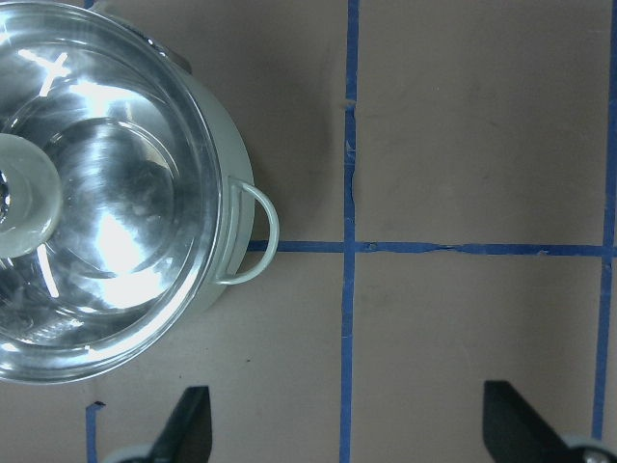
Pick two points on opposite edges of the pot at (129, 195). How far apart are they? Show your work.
Physical span ≈ 20.5 cm
Edges: (139, 33), (139, 352)
Apparent span = 352 − 33 = 319 px
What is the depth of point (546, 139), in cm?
39.9
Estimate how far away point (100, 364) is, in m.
0.30
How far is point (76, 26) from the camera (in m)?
0.28
